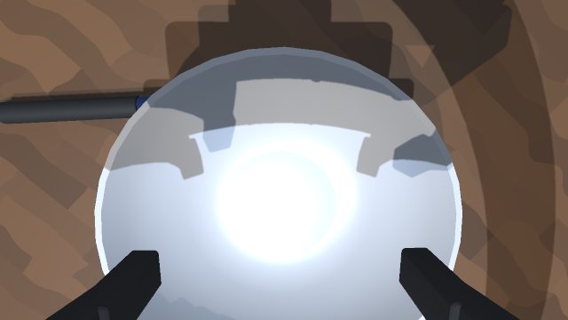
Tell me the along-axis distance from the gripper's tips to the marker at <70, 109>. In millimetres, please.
63 millimetres

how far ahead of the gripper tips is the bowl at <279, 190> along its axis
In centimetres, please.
7.4 centimetres

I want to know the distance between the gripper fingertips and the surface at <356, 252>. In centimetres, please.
9.0 centimetres

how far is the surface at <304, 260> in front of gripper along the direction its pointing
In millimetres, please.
74 millimetres

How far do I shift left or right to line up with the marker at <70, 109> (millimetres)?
121 millimetres left

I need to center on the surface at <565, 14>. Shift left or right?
right

